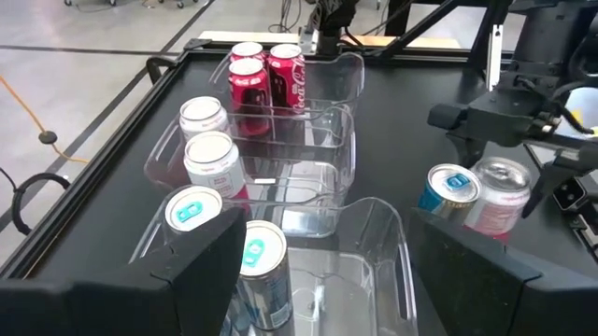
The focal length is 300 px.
**Question:** is the spot at pixel (72, 109) further away than 90 centimetres from cam
**Answer:** Yep

**Question:** depth of the spot at pixel (57, 203)
Tell me briefly.
**Answer:** Close to 44.0 centimetres.

**Question:** Determine whether the spot at pixel (201, 300) is located at a distance greater than 20 centimetres from the camera.
**Answer:** Nope

**Question:** From this vantage point, how far off is the spot at pixel (41, 251)? Tell me briefly.
**Answer:** About 40.3 centimetres from the camera.

**Question:** What's the distance from my viewpoint to the spot at pixel (148, 209)? Tell me briefly.
**Answer:** About 45.5 centimetres from the camera.

**Question:** I need the actual distance from the spot at pixel (72, 109) to the spot at pixel (148, 209), not the on-screen one. Tell me briefly.
**Answer:** That's roughly 219.9 centimetres.

**Question:** Which one is less deep in the scene, the spot at pixel (136, 82) or the spot at pixel (423, 267)? Tell me briefly.
**Answer:** The spot at pixel (423, 267) is nearer.

